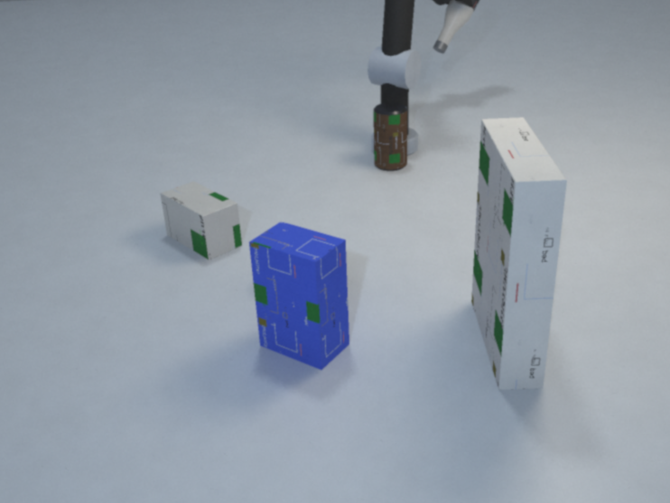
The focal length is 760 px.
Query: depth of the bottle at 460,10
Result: 5.7 ft
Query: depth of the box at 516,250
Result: 2.7 ft
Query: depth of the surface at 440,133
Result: 5.5 ft
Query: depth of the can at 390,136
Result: 4.8 ft
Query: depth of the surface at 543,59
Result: 7.1 ft
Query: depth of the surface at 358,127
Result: 5.7 ft
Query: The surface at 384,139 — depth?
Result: 4.8 ft
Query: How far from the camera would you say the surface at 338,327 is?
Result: 3.2 ft
